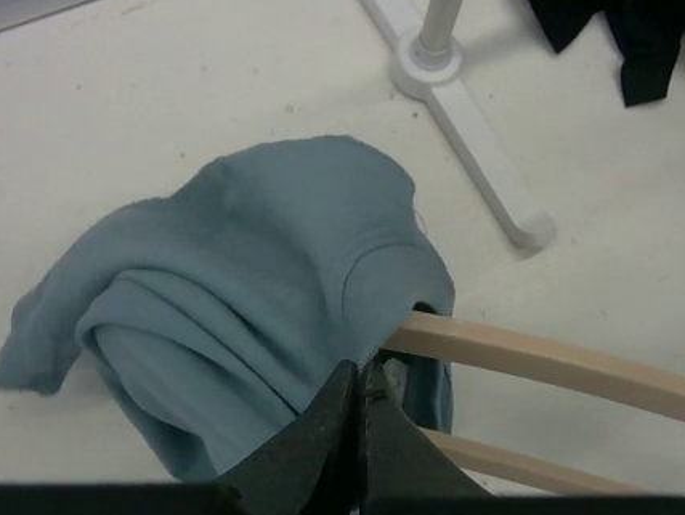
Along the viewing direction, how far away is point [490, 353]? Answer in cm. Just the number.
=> 18.2
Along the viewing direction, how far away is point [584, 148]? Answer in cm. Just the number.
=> 54.6
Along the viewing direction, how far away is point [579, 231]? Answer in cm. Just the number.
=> 52.6
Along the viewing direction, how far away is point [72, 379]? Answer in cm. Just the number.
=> 49.3
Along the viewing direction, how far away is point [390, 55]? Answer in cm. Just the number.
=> 56.7
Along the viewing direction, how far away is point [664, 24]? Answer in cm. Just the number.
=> 55.1
